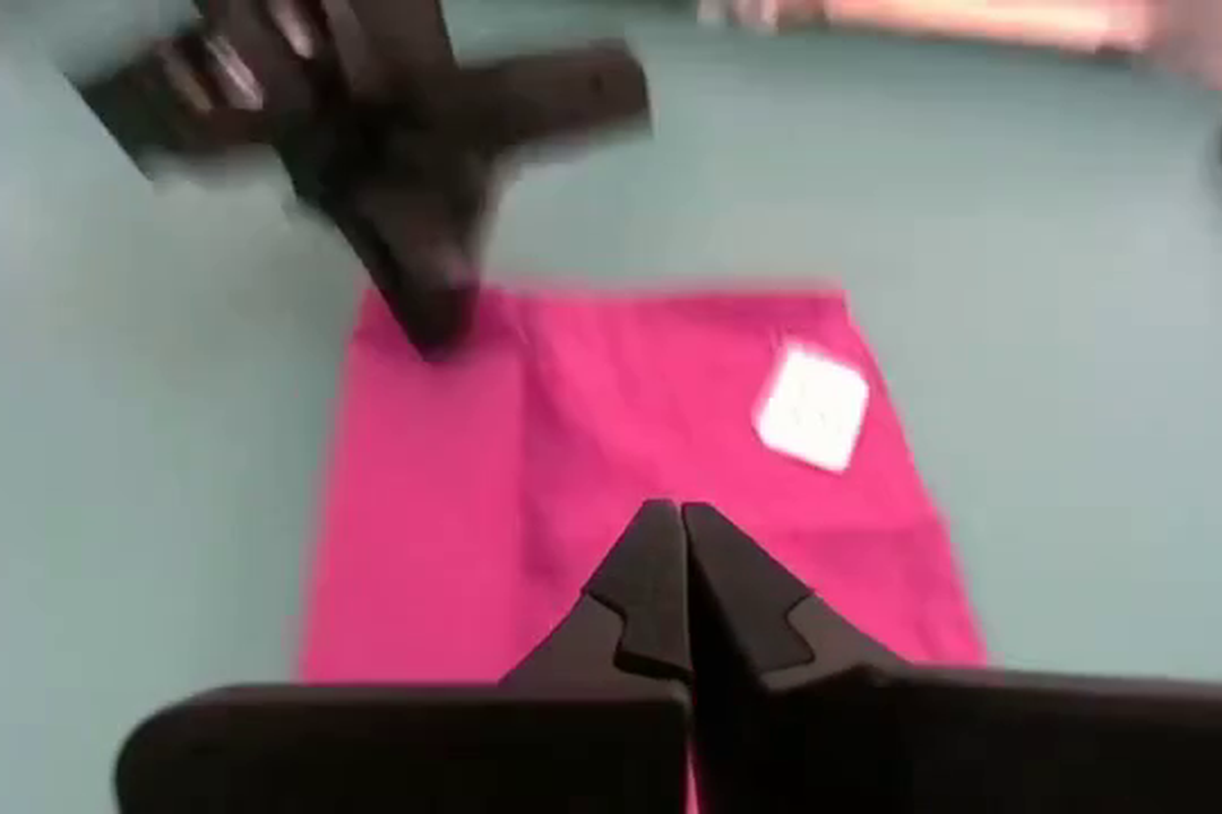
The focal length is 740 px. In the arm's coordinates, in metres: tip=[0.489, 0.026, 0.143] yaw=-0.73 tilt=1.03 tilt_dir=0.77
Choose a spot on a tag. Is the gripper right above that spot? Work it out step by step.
Tag: at (811, 410)
Going straight down, the gripper lands at: (572, 771)
Offset right in the picture ≈ 0.101 m
Offset up in the picture ≈ 0.147 m
Picture right, in the arm's axes = (cos(yaw), sin(yaw)) = (cos(-0.73), sin(-0.73)) = (0.745, -0.667)
Picture up, in the arm's axes = (-sin(yaw), cos(yaw)) = (0.667, 0.745)
Move = offset right · picture right + offset up · picture up = 0.101 · (0.745, -0.667) + 0.147 · (0.667, 0.745) = (0.173, 0.042) m
Target = tip + move = (0.489, 0.026) + (0.173, 0.042) = (0.662, 0.068) m
Distance to move = √(0.173² + 0.042²) = 0.178 m
Lined up (within 0.02 m)? 0.178 ≥ 0.02, so no
